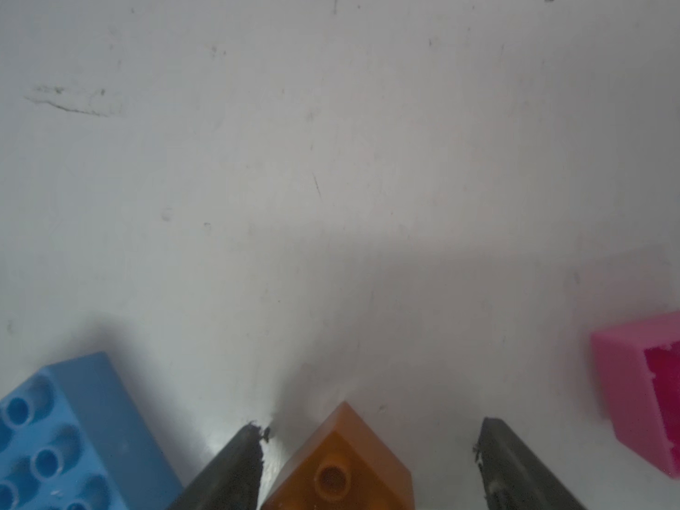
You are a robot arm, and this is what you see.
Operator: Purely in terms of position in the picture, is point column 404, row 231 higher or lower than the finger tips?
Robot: higher
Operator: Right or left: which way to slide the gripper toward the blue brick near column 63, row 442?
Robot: left
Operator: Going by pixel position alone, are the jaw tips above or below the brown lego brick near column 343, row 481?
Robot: above
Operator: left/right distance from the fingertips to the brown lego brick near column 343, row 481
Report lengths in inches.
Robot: 0.3 inches left
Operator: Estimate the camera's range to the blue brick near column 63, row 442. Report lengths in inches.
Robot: roughly 3.7 inches
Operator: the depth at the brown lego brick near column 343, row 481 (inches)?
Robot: roughly 3.3 inches
